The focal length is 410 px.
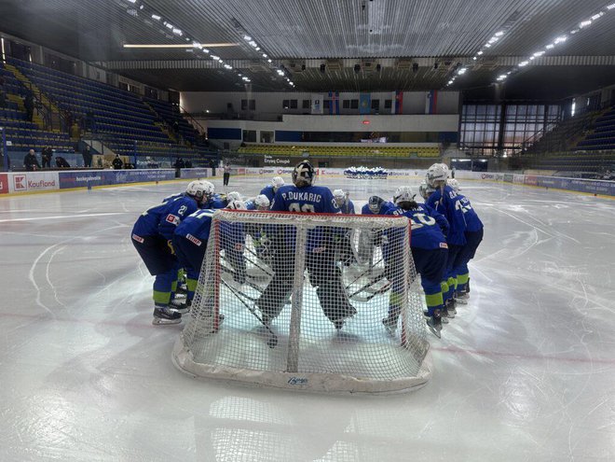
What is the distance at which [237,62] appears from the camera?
26.4m

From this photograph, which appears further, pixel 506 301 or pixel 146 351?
pixel 506 301

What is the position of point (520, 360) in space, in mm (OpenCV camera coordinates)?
(1645, 1000, 3188)

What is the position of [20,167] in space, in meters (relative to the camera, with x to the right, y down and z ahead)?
(-9.87, -2.17, 14.16)

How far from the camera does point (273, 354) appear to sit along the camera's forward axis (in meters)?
3.13

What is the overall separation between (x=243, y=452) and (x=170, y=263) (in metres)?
2.13

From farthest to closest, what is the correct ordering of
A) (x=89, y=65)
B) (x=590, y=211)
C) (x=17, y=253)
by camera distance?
1. (x=89, y=65)
2. (x=590, y=211)
3. (x=17, y=253)

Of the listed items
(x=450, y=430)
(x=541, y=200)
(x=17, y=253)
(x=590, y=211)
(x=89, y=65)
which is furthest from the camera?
(x=89, y=65)

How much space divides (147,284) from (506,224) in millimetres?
8225

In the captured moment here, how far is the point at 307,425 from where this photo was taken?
7.75 ft

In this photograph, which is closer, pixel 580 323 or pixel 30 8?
pixel 580 323

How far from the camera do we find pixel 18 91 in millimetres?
19750

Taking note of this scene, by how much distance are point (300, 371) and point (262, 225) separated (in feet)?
3.53

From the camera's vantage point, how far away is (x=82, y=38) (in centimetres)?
2216

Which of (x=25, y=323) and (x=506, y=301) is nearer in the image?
(x=25, y=323)

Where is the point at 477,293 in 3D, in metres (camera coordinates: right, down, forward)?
(1.99, 0.73, 4.84)

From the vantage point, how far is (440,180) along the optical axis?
398 cm

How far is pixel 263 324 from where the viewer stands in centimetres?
329

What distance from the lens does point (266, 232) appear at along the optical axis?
306cm

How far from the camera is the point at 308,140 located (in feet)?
131

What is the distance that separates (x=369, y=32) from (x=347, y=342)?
18.8 metres

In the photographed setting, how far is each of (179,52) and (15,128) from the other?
11.0 meters

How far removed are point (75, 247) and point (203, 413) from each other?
5.38 metres
